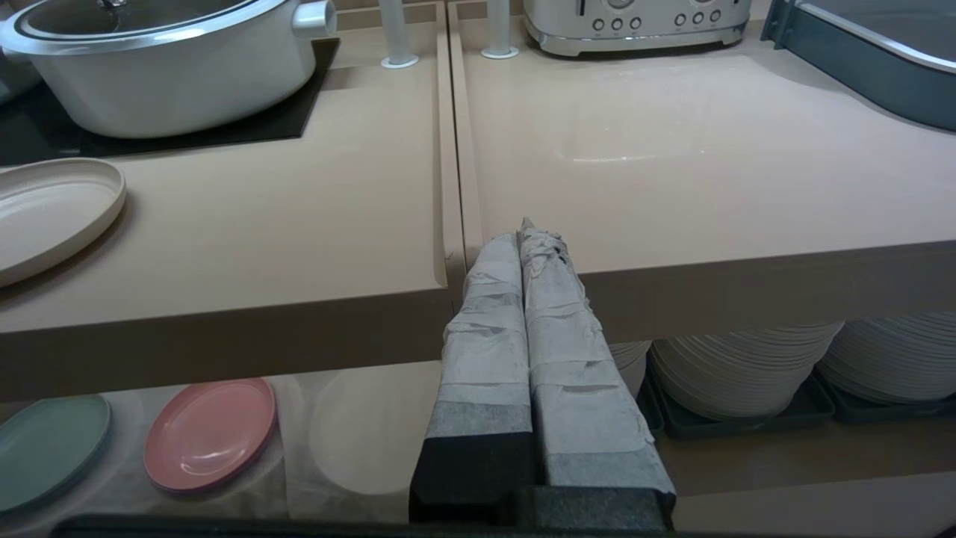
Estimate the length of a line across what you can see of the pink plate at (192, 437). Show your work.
Real size ≈ 18.9 cm
Edge pixels: (146, 442), (271, 430)
Apparent size = √((271 - 146)² + (442 - 430)²) = 126 px
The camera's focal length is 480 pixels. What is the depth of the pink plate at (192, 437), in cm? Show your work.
Distance from the camera = focal length × real size / apparent size = 480 × 18.9 / 126 = 72.0 cm
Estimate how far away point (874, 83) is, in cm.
49.7
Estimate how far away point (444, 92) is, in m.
0.533
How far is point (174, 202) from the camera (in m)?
0.453
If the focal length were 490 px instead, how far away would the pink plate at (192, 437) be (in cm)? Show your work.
Distance from the camera = focal length × real size / apparent size = 490 × 18.9 / 126 = 73.5 cm
